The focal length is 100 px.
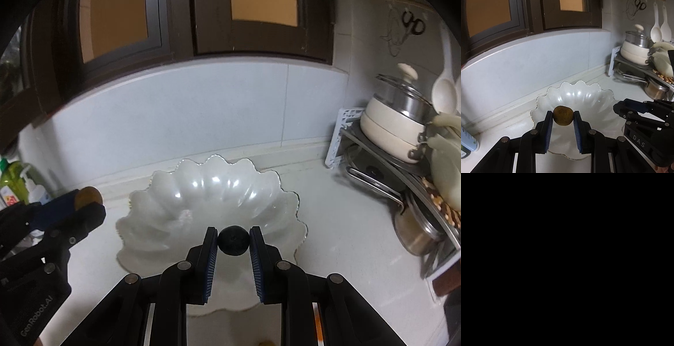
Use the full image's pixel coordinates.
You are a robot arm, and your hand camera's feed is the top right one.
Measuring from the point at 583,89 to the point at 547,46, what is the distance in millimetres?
203

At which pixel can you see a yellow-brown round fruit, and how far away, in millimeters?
(563, 116), 109 millimeters

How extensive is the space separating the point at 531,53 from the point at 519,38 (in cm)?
7.7

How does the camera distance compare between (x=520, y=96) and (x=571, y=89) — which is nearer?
(x=520, y=96)

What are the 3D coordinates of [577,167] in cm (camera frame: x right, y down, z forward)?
(2.9, 21.3, 19.0)

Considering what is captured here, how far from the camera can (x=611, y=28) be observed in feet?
1.421

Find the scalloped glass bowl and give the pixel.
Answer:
(579,95)

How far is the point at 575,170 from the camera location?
18.3 cm

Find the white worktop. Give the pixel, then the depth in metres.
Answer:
(503, 133), 0.264 metres

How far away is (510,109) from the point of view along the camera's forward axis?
0.306m

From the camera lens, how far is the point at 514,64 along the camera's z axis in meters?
0.259

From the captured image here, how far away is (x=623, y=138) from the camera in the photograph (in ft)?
0.211

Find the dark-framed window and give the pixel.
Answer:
[532, 9]

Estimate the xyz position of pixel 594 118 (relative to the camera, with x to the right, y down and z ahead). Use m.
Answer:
(0.092, 0.108, 0.309)

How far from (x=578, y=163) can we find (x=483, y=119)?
363 millimetres

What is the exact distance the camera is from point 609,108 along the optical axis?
0.306m

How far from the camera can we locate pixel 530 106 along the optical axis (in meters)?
0.350

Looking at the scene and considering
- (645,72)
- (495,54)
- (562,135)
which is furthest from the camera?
(645,72)

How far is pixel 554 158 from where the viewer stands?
0.706 ft

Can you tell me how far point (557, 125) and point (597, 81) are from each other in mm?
310

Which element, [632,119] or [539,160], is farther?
[539,160]
